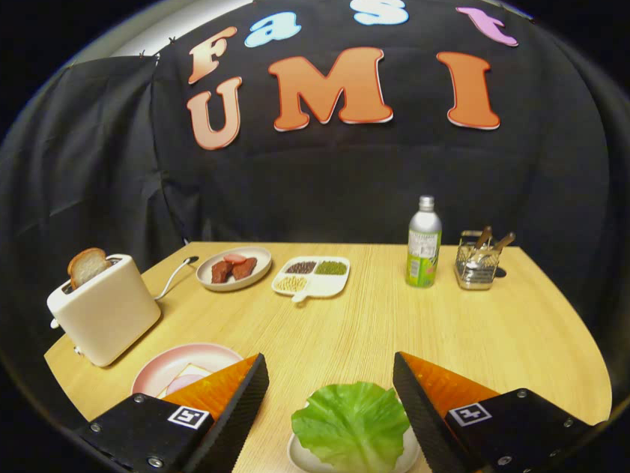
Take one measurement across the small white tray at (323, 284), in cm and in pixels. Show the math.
True size: about 15.9 cm
Edge pixels: (273, 279), (347, 279)
Apparent size = 347 - 273 = 74 px
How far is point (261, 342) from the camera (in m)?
0.362
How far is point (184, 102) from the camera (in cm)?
74.5
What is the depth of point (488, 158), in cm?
55.9
